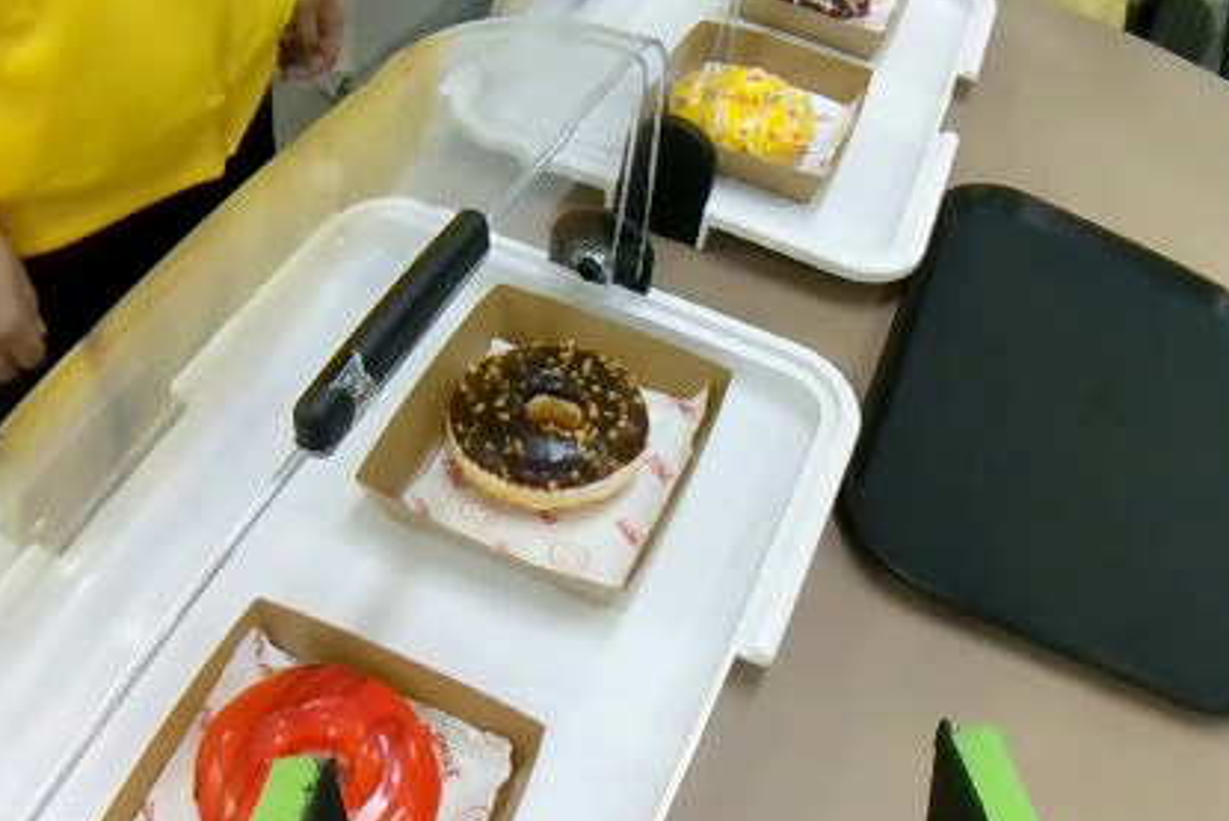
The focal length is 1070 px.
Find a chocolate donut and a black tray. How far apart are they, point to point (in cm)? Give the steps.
Chocolate donut: pixel (546, 413), depth ≈ 50.0 cm
Black tray: pixel (1067, 469), depth ≈ 54.0 cm
Offset in the image plane ≈ 28.5 cm
Depth offset = 54.0 − 50.0 = 4.0 cm
Total distance = √(offset in the image plane² + depth offset²) = √(28.5² + 4.0²) = 28.8 cm
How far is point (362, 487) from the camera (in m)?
0.457
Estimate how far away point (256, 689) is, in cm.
39.6
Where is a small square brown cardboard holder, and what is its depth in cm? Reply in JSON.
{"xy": [303, 635], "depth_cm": 41.7}
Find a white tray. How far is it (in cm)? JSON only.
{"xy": [620, 680], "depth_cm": 44.6}
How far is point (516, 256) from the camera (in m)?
0.577
